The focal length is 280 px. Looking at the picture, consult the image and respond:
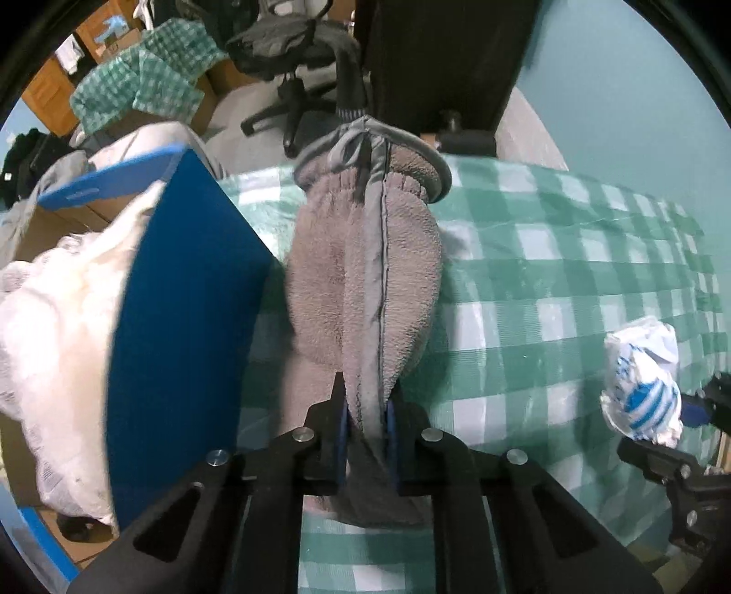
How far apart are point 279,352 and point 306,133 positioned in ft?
4.13

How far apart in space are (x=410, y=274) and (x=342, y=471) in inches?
2.92

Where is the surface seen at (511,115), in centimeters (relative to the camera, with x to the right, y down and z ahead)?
(52.3, -68.1, 71.7)

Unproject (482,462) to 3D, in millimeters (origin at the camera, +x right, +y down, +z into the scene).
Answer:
(34, 44, 66)

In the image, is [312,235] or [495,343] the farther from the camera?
[495,343]

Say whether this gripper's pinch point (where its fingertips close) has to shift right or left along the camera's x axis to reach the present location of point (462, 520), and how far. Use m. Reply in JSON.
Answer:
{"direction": "right", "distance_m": 0.021}

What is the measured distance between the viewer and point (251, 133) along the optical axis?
44.27 inches

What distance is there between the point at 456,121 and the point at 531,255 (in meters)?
0.93

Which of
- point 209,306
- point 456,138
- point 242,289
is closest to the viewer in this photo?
point 209,306

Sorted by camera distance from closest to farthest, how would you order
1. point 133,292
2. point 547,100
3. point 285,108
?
point 133,292 < point 547,100 < point 285,108

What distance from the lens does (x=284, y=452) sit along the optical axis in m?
0.07

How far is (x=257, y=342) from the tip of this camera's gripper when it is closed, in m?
0.07

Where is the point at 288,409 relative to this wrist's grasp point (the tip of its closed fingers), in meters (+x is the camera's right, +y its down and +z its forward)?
(-0.044, 0.025, 0.022)

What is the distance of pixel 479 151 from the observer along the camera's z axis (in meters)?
0.84

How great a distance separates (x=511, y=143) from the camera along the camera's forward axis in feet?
2.57

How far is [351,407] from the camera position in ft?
0.31

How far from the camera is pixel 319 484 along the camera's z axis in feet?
0.20

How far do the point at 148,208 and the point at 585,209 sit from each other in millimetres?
298

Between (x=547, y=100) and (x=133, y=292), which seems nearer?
(x=133, y=292)

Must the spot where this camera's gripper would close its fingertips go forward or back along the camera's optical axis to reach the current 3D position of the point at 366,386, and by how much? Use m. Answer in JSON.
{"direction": "back", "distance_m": 0.037}

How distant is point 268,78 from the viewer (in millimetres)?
805

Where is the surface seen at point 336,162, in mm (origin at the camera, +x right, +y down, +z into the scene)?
(-12, -65, 113)

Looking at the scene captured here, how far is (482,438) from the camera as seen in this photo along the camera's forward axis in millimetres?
144

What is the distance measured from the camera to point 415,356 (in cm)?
10.7

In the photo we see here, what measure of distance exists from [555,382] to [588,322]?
0.06 meters

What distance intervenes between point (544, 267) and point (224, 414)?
22.9cm

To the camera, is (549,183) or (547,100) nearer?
(549,183)
